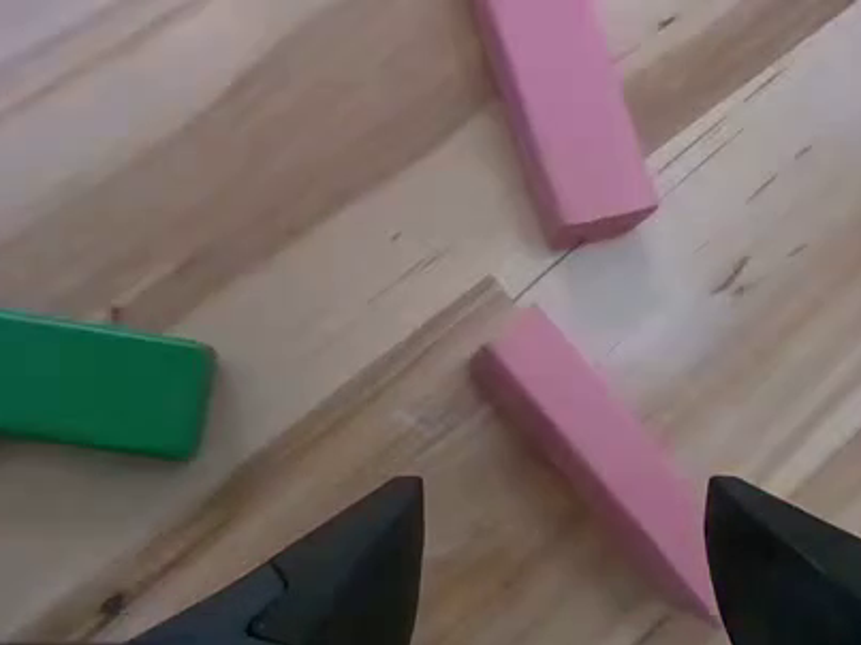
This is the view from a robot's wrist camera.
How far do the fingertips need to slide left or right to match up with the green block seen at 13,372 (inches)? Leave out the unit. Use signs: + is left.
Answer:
4.1
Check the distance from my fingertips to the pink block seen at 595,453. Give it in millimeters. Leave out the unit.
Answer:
46
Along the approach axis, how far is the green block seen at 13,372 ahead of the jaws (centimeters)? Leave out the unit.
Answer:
2.7
